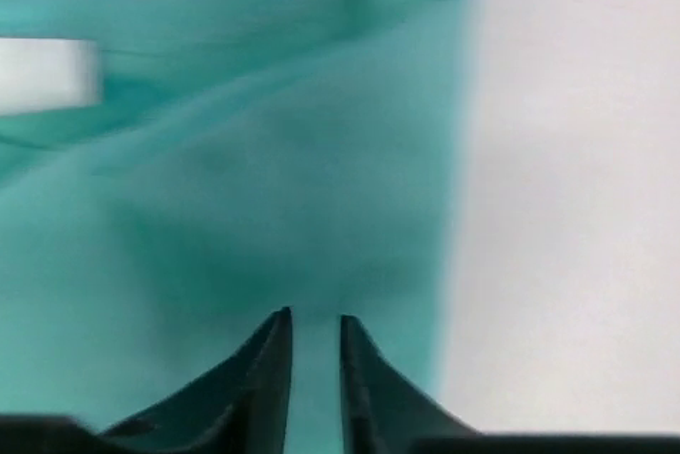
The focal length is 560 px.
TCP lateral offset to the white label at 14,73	2.7 in to the left.
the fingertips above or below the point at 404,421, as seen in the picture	Above.
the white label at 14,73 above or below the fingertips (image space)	Above.
